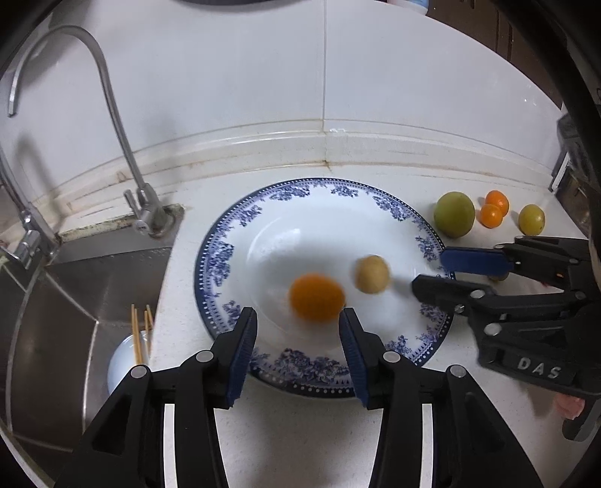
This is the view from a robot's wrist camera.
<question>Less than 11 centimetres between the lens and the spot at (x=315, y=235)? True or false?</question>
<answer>false</answer>
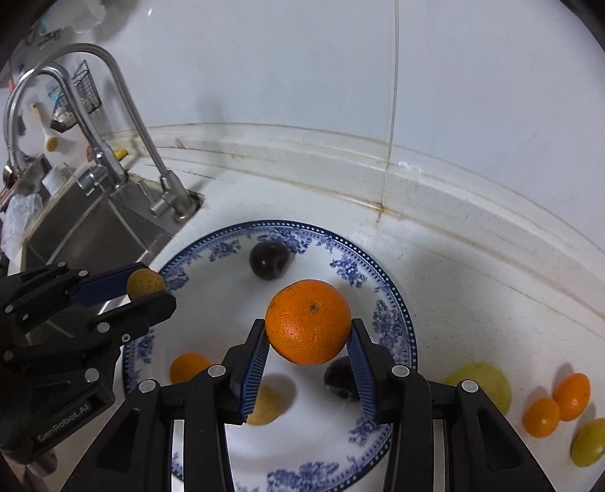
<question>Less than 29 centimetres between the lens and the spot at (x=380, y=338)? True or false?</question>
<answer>true</answer>
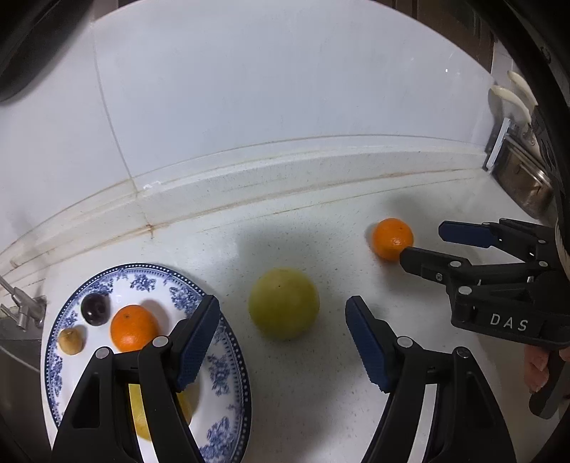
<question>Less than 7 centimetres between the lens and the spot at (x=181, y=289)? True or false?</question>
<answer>false</answer>
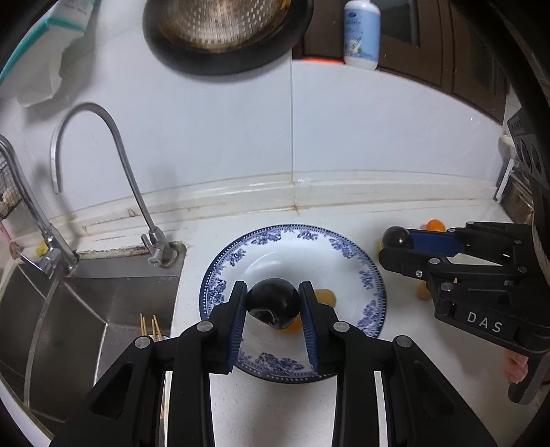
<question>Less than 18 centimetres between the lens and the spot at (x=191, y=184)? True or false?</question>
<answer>false</answer>
